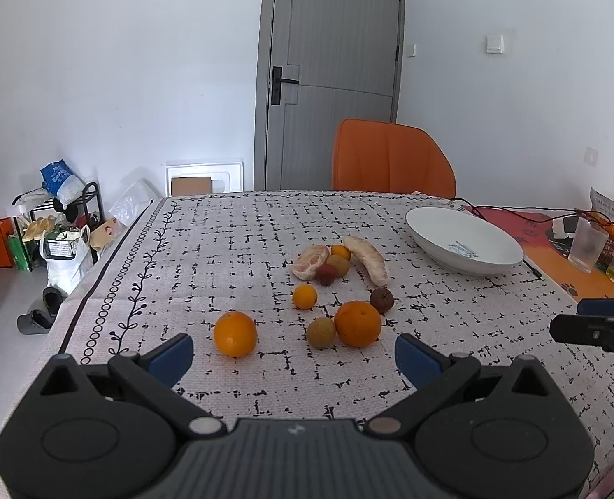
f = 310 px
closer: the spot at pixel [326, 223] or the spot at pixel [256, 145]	The spot at pixel [326, 223].
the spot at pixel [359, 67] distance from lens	1.6 metres.
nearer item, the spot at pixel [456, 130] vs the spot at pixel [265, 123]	The spot at pixel [456, 130].
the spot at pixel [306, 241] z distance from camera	0.4 metres.
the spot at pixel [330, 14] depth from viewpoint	1.4 metres.
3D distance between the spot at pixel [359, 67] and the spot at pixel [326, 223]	1.6 metres.
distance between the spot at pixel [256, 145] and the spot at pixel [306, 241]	1.4 metres.
